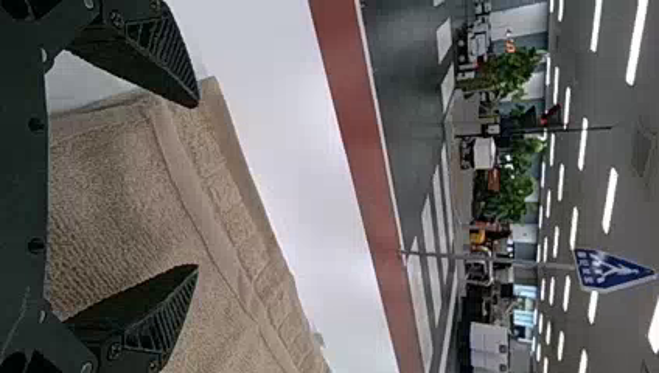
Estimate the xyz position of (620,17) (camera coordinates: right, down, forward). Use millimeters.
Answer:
(4732, -2720, 5427)

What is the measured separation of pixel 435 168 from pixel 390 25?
8.794 feet

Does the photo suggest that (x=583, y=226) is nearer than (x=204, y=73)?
No

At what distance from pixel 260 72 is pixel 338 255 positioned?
0.221 metres

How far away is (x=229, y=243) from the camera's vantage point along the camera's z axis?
236mm

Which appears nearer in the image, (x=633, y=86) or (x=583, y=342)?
(x=633, y=86)

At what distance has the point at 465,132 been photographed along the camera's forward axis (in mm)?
7167

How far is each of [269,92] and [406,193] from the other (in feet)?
12.130

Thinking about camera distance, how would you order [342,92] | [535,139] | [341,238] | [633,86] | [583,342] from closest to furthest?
[341,238] → [342,92] → [633,86] → [583,342] → [535,139]

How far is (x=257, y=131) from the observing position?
26.3 centimetres

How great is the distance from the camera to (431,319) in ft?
16.730

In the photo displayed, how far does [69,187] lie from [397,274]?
359.1cm

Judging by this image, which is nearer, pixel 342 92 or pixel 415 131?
pixel 342 92

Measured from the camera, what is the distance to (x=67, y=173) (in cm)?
14.8

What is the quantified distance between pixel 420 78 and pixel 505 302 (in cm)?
721.1

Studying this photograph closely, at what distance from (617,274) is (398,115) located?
2322 mm

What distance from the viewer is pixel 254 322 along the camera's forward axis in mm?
258

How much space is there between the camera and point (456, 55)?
808.7 cm

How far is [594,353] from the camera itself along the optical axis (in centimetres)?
642.2

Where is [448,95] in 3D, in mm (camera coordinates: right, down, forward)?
(2419, -1827, 6842)

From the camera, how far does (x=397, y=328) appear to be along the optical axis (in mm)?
3562

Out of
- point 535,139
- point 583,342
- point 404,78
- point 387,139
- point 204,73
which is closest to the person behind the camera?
point 204,73

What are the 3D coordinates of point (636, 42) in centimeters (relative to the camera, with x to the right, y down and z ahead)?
(429.8, -199.7, 468.1)
